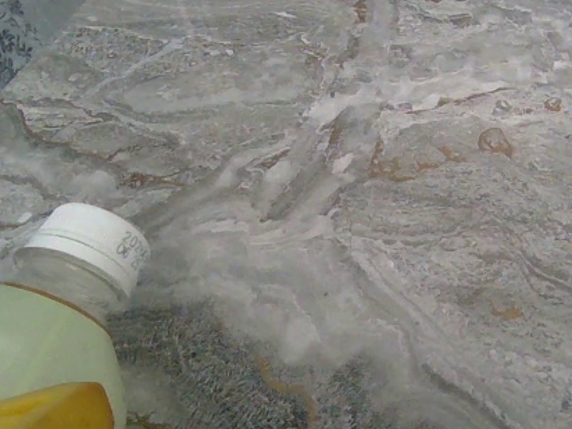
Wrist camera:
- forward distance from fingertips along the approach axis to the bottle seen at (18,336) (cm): 2.3
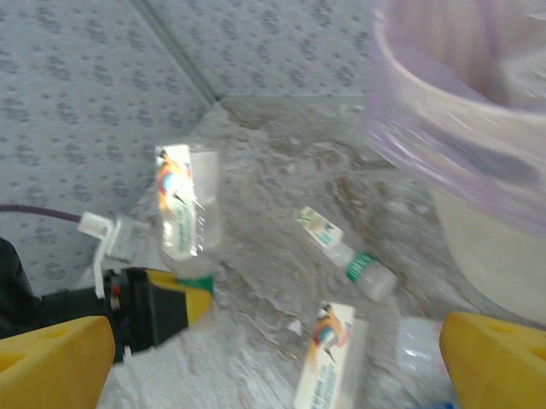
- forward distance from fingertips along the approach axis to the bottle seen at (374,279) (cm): 24.0
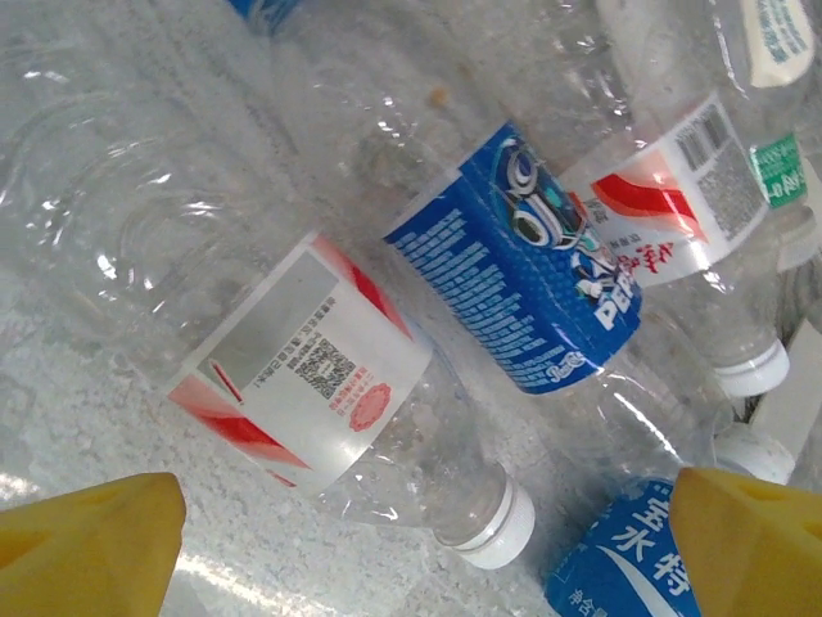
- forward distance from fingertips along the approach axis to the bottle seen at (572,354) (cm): 7.1
